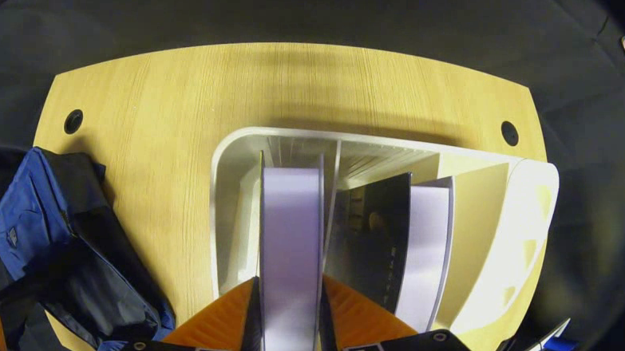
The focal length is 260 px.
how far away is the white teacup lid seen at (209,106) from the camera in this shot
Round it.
no white teacup lid in this image
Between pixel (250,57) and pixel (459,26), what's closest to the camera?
pixel (459,26)
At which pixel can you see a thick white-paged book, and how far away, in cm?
(290,241), 13 cm
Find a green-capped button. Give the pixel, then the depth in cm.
can't see any green-capped button
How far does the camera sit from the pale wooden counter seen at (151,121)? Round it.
34 cm
